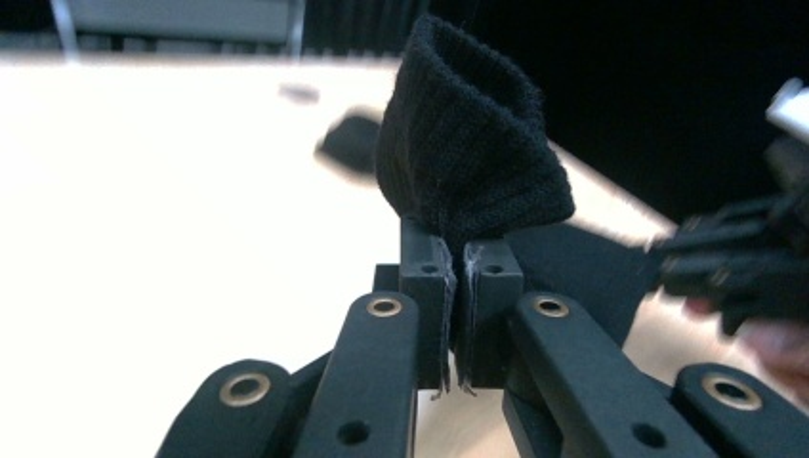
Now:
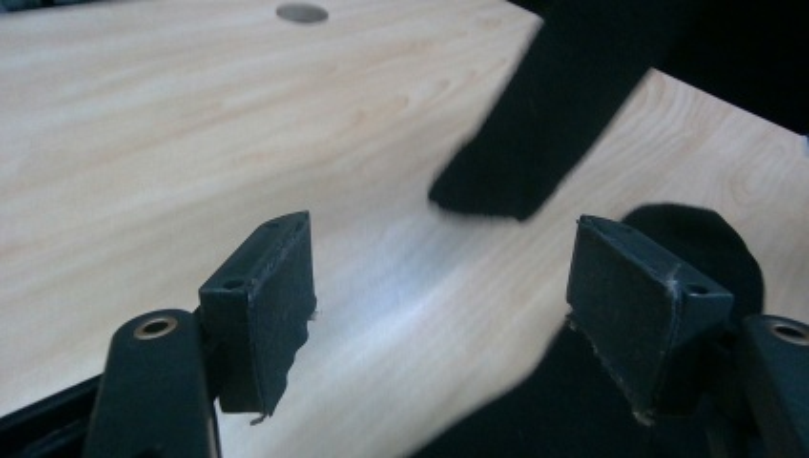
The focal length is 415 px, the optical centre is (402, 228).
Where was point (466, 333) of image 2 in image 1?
hidden
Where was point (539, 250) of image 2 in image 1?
hidden
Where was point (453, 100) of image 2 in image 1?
hidden
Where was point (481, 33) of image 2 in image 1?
hidden
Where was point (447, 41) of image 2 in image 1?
hidden
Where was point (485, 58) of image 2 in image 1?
hidden
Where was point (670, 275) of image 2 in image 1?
on the gripper
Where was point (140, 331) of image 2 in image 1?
on the gripper
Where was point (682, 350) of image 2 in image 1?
on the gripper
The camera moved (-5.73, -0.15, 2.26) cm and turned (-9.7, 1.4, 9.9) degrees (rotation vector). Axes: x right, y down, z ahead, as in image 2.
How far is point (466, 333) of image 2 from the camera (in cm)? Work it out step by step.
In image 1: hidden, so can't triangulate
Estimated depth ~ 18.3 cm
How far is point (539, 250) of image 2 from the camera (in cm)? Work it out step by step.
In image 1: hidden, so can't triangulate
Estimated depth ~ 22.3 cm
